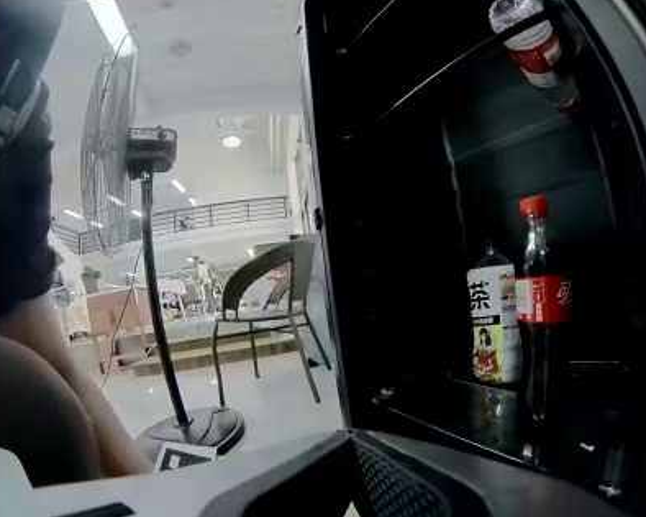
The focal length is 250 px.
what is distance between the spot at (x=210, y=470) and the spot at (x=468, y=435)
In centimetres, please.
approx 27.1 centimetres
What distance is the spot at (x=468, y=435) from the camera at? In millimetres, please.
That's 199 millimetres.
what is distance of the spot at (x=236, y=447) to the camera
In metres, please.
The depth is 0.611 metres.
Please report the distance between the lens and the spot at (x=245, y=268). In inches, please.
I'd estimate 37.3 inches.
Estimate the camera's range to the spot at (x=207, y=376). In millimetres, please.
Its depth is about 1497 millimetres.
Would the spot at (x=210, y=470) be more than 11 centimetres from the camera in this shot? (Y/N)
N
